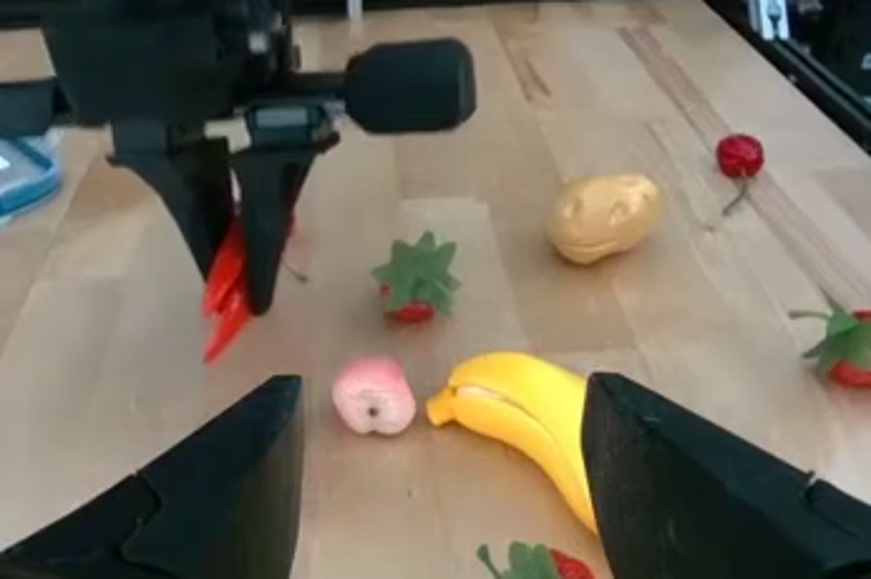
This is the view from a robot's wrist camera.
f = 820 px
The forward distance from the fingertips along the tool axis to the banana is 16.7 centimeters.
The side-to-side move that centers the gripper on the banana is 4.0 centimeters right.
